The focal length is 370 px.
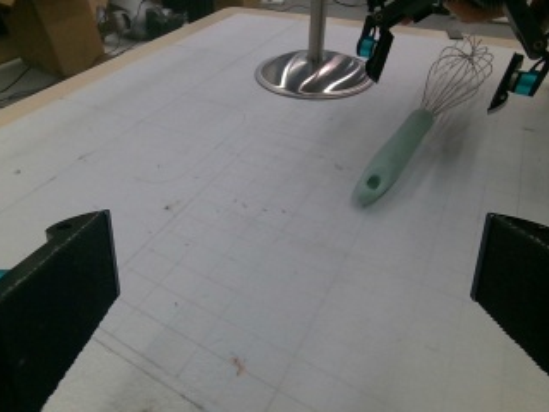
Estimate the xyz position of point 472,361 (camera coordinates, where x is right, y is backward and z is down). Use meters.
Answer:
(0.103, -0.197, 0.081)

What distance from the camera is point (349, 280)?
0.23 m

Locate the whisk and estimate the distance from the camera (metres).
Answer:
(400,150), 0.305 metres

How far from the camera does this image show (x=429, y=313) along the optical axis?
218 millimetres

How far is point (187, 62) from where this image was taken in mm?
512

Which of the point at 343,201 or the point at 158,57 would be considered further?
the point at 158,57

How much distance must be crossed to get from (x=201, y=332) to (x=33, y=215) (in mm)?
174

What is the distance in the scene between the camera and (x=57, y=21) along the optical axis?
6.071 ft

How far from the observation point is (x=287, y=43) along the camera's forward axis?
1.851 ft

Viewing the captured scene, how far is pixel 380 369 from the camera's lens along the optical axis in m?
0.19

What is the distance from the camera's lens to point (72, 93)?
441mm

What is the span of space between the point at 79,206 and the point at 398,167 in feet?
0.83

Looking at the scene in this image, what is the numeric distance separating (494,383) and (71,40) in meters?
2.35

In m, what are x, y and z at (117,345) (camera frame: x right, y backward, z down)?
(-0.086, -0.200, 0.077)

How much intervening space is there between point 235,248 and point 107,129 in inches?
8.58

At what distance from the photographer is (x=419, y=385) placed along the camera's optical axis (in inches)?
7.36
